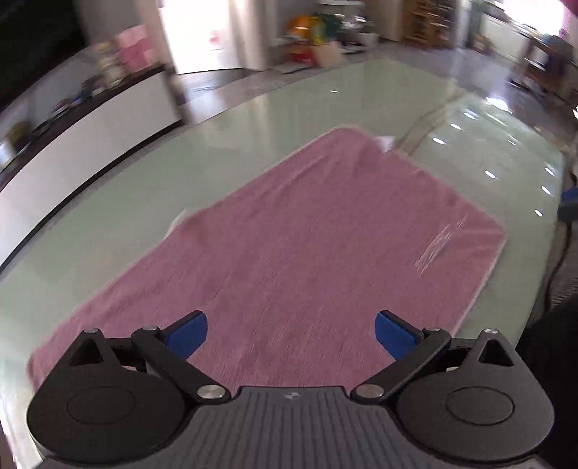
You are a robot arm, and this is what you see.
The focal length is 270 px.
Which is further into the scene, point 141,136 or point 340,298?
The farther one is point 141,136.
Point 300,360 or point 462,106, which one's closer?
The closer one is point 300,360.
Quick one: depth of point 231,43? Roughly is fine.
Its depth is about 182 cm.
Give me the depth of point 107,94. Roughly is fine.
It's roughly 109 cm from the lens.
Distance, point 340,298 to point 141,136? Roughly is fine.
roughly 164 cm
